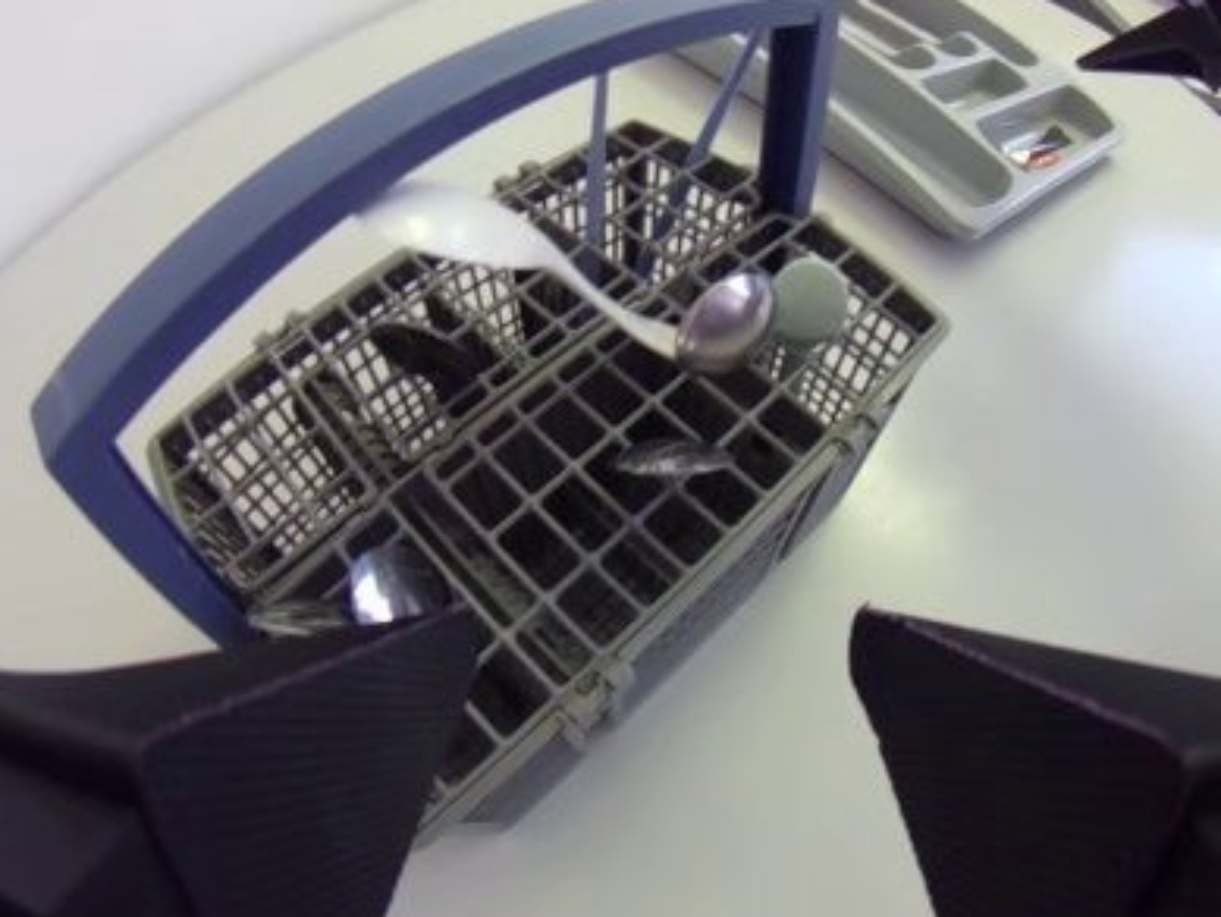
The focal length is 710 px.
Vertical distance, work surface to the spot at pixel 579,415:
12 centimetres
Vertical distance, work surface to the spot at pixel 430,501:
11 centimetres
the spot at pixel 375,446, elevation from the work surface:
11 centimetres
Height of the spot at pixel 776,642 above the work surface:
0 centimetres
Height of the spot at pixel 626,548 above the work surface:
12 centimetres
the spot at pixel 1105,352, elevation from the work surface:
0 centimetres
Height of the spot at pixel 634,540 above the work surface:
12 centimetres
